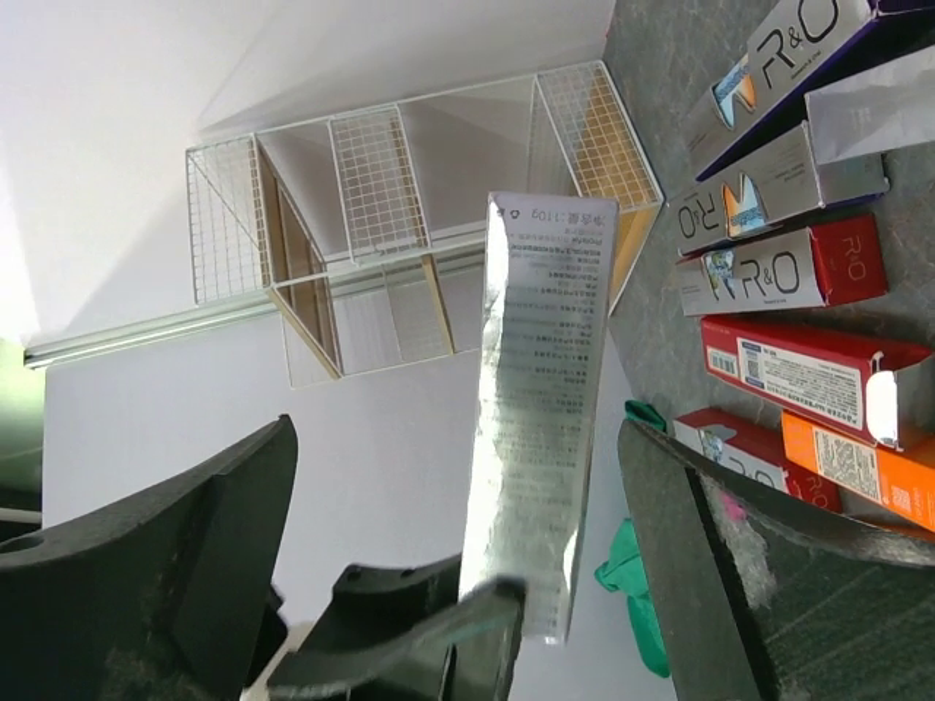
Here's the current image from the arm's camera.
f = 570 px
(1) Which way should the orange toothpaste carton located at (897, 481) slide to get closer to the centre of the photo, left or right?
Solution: Left.
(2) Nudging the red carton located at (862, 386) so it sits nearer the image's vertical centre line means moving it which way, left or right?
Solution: Left.
